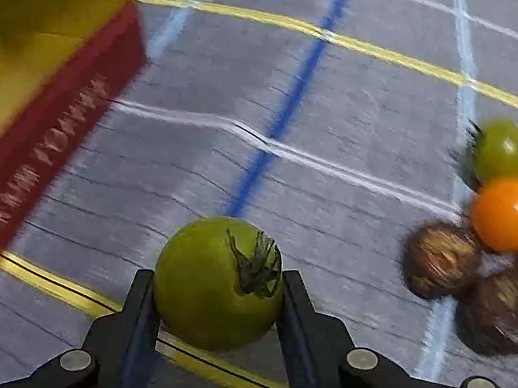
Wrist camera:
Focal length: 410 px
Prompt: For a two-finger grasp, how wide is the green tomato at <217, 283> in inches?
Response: 1.3 inches

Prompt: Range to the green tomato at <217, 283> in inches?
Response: 3.9 inches

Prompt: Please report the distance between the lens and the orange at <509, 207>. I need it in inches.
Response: 5.7 inches

